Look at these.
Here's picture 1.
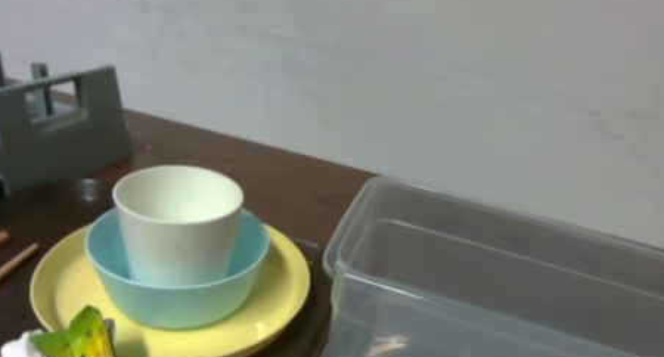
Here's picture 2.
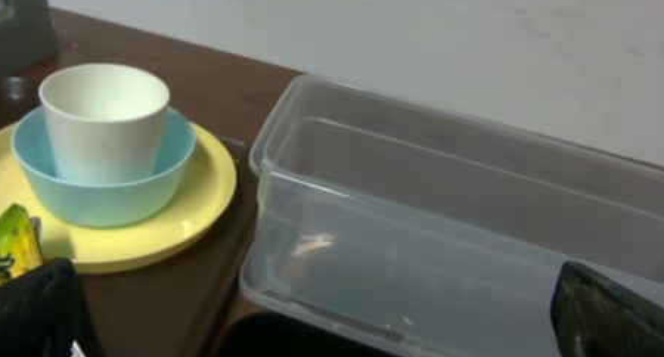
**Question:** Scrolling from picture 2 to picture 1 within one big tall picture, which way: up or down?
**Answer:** up

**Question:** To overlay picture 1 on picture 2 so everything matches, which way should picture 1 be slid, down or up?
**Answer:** up

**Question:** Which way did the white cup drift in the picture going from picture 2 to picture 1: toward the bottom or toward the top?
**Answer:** toward the bottom

